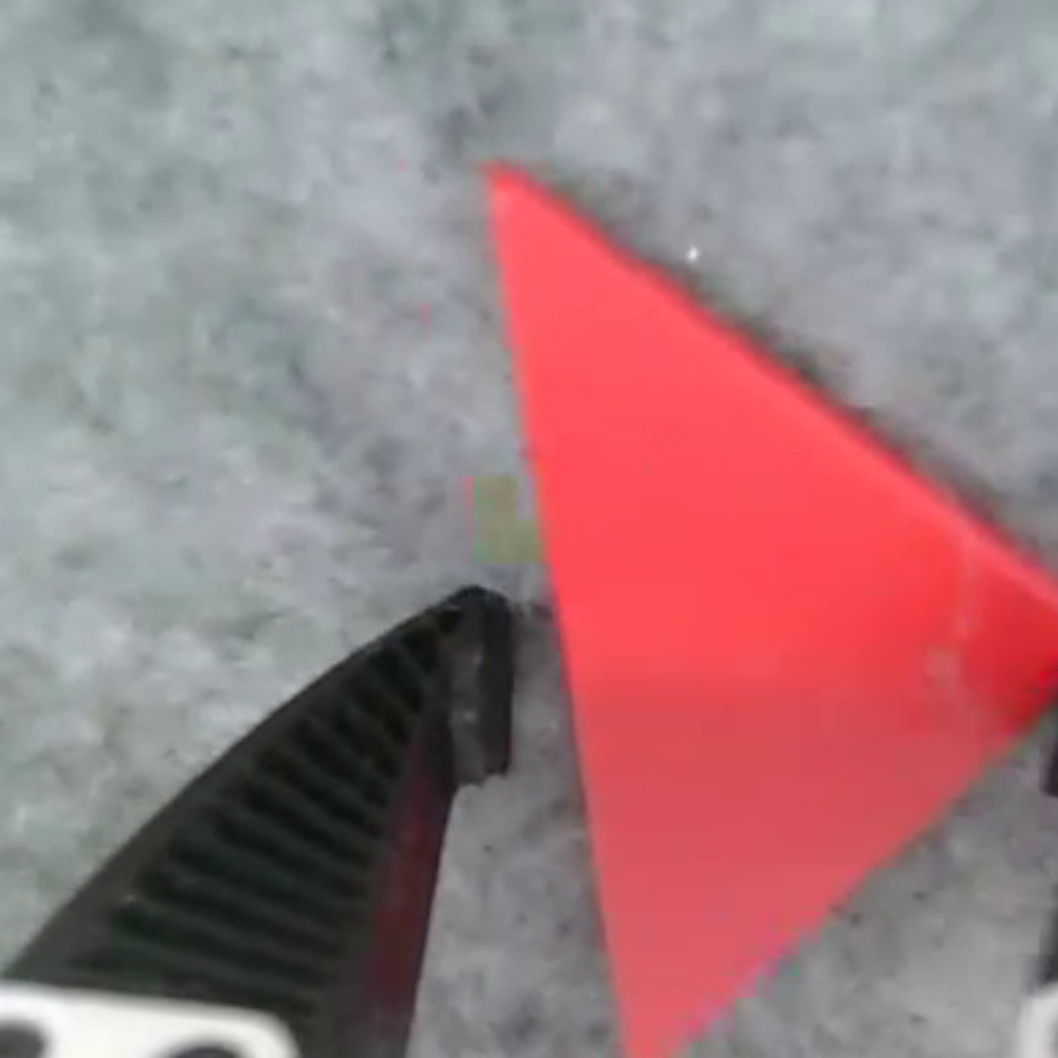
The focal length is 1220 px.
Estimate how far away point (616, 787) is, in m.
0.105
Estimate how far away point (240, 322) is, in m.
0.092
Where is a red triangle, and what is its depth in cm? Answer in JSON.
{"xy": [806, 648], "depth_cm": 9.8}
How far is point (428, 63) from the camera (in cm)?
8.5
